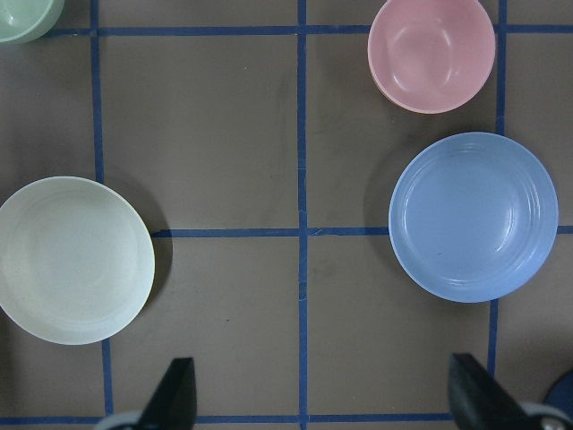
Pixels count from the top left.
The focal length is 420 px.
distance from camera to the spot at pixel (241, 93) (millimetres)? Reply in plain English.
Around 498 millimetres.
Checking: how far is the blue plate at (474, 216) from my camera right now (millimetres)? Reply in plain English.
It's 508 millimetres away.
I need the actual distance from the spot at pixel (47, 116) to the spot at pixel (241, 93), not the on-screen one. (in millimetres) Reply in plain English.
They're about 234 millimetres apart.
